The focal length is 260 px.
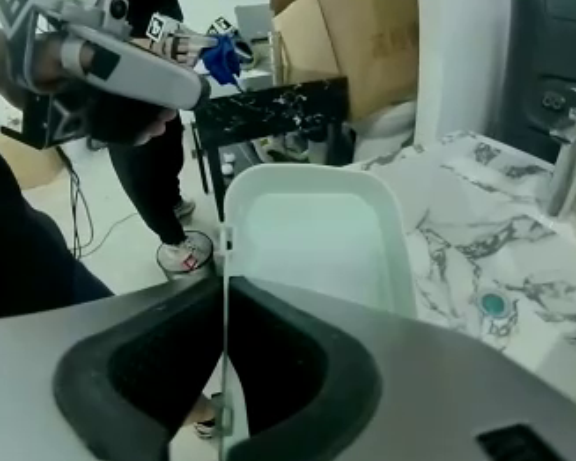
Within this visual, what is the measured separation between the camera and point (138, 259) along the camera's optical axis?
1399mm

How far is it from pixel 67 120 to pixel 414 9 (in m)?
1.115

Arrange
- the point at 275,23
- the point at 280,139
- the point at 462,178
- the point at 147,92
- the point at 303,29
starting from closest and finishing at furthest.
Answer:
the point at 147,92, the point at 462,178, the point at 303,29, the point at 275,23, the point at 280,139

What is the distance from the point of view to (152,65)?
123mm

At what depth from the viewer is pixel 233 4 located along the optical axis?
7.463 feet

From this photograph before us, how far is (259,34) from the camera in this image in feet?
7.921

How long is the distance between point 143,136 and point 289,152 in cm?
132.7

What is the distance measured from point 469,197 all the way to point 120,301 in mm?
500

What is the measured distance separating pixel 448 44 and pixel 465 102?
22.8 centimetres

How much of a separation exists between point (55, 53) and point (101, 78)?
0.050 metres

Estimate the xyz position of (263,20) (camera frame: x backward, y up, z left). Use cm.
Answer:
(-234.7, 230.2, 18.7)

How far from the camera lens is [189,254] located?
1.191 meters

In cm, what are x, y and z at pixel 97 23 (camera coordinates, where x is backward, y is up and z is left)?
(-12.6, 14.9, 14.1)

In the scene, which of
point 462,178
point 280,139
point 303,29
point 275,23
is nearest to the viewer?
point 462,178

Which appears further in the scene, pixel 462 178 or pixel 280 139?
pixel 280 139

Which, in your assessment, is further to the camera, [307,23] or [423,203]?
[307,23]

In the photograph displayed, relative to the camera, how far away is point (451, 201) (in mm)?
462

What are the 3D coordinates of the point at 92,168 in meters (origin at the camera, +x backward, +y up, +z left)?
(-2.267, 0.543, 2.022)

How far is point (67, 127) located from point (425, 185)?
0.525 m

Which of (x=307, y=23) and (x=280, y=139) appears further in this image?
(x=280, y=139)

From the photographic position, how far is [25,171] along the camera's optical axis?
6.041ft

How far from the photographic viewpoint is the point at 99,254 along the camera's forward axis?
4.630 ft

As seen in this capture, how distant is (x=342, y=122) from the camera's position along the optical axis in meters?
0.857
